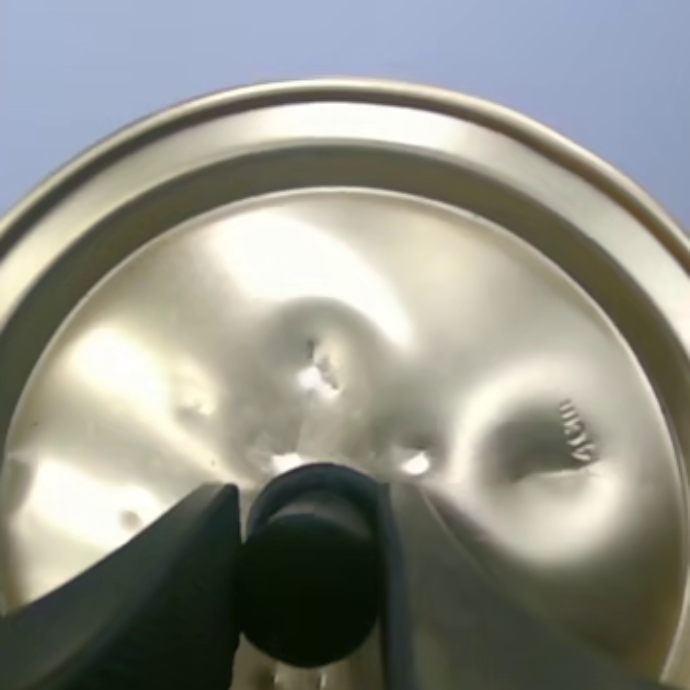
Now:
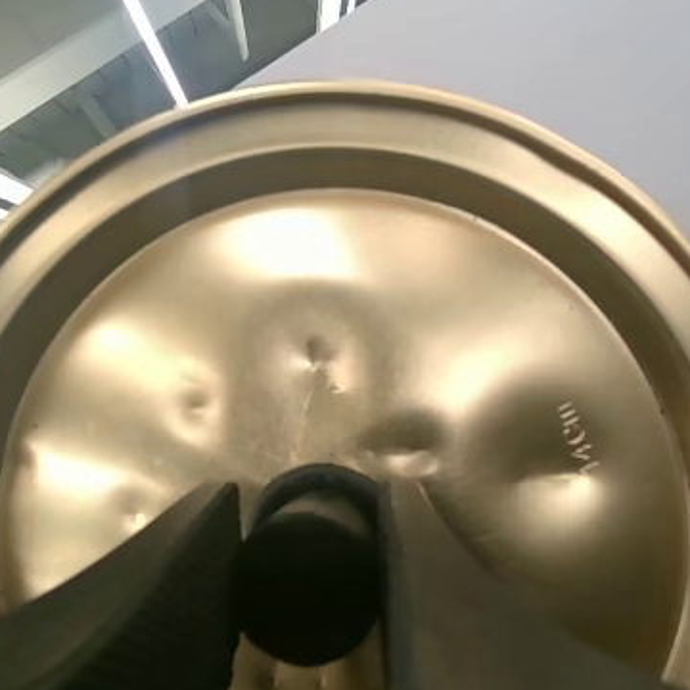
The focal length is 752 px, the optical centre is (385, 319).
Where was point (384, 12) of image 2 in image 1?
out of view
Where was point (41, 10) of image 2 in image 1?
out of view
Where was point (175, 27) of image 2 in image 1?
out of view
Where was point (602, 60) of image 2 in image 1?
out of view
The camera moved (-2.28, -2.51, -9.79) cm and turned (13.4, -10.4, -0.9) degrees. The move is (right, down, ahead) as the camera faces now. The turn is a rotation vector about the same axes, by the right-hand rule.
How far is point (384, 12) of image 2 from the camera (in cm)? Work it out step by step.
Same point in image 1: out of view, so can't triangulate
Depth ≈ 48.2 cm
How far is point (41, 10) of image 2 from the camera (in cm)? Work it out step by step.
Same point in image 1: out of view, so can't triangulate
Depth ≈ 175.3 cm
